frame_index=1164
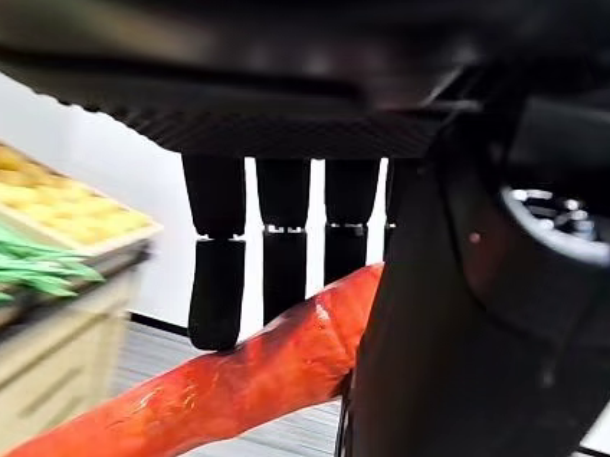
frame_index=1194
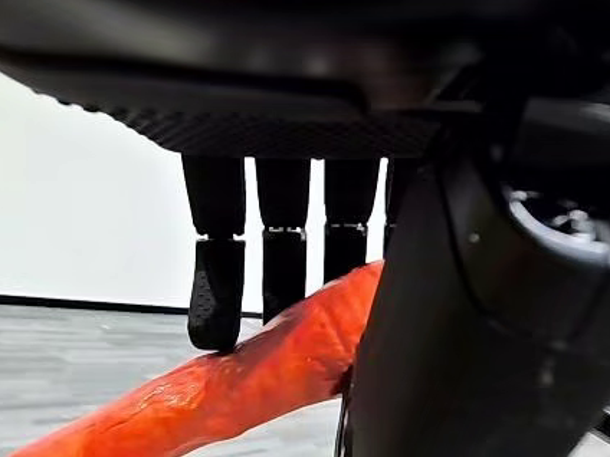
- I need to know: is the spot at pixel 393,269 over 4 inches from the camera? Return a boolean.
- false
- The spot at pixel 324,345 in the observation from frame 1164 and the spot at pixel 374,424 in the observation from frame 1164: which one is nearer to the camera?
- the spot at pixel 374,424 in the observation from frame 1164
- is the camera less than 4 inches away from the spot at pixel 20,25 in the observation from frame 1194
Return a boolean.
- true
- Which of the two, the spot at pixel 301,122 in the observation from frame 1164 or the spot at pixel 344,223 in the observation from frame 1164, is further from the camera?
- the spot at pixel 344,223 in the observation from frame 1164
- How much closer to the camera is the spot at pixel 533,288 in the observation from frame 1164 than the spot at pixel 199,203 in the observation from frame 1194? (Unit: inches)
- 3.5 inches
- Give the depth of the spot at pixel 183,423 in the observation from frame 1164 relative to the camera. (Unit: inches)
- roughly 5.1 inches
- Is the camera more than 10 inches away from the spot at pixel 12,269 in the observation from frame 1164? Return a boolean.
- true
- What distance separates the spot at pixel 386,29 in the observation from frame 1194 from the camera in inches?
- roughly 2.0 inches
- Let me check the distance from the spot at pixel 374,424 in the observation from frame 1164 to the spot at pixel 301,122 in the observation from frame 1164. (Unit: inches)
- roughly 2.1 inches
